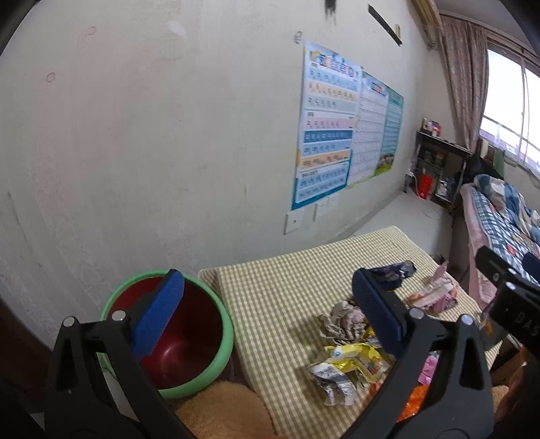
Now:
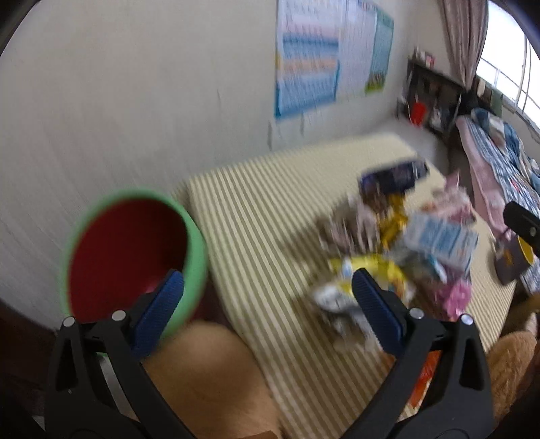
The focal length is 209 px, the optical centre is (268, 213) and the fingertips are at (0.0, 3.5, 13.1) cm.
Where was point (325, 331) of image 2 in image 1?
[318, 392]
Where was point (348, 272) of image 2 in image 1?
[338, 353]
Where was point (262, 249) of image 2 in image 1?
[275, 331]
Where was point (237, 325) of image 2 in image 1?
[254, 383]
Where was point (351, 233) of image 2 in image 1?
[343, 326]
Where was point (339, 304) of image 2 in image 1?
[329, 374]
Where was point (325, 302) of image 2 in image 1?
[319, 372]
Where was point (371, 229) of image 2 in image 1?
[357, 324]
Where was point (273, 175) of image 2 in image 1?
[288, 271]
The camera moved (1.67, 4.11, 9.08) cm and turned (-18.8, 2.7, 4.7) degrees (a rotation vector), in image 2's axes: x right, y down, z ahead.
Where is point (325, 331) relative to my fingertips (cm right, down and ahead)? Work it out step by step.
In image 1: (318, 392)
Lens distortion: too large to triangulate
Depth by eye ≈ 19.0 cm
Right of the camera ≈ 6.0 cm
Down from the camera ≈ 12.5 cm
Offset = (right, down, depth) − fingertips = (6.0, 12.5, 19.0) − (0.0, 3.5, 13.1) = (6.0, 9.0, 5.9) cm
If I closed now, would that point be between the fingertips? no
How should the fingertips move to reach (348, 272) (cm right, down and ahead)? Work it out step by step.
In image 1: (338, 353)
Lens distortion: too large to triangulate
Depth by eye ≈ 18.8 cm
Right of the camera ≈ 7.9 cm
Down from the camera ≈ 5.8 cm
Offset = (right, down, depth) − fingertips = (7.9, 5.8, 18.8) − (0.0, 3.5, 13.1) = (7.9, 2.3, 5.7) cm
If I closed now, would that point be between the fingertips? no
